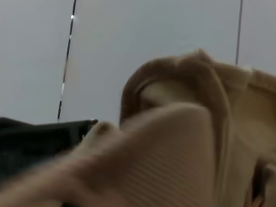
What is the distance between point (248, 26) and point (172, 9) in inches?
5.42

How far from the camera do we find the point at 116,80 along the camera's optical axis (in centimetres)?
79.9

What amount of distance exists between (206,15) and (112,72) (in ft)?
0.66

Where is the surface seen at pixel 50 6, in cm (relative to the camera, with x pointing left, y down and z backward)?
(16.5, -18.4, -86.8)

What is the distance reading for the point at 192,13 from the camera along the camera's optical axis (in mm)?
714

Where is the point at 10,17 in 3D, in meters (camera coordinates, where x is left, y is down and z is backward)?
(0.226, -0.155, -0.822)

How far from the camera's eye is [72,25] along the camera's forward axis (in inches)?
34.14

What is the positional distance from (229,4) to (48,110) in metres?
0.40

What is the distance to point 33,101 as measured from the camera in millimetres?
849

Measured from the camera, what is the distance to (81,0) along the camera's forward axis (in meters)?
0.86

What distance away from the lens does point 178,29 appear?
72.8cm

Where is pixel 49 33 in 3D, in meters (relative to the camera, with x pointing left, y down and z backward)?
(0.168, -0.132, -0.866)

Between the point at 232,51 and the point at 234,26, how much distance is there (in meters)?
0.04

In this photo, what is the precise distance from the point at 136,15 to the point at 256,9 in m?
0.22

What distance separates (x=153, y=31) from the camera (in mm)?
758

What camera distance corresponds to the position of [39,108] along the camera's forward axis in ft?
2.81

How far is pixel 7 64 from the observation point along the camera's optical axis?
81.7 centimetres
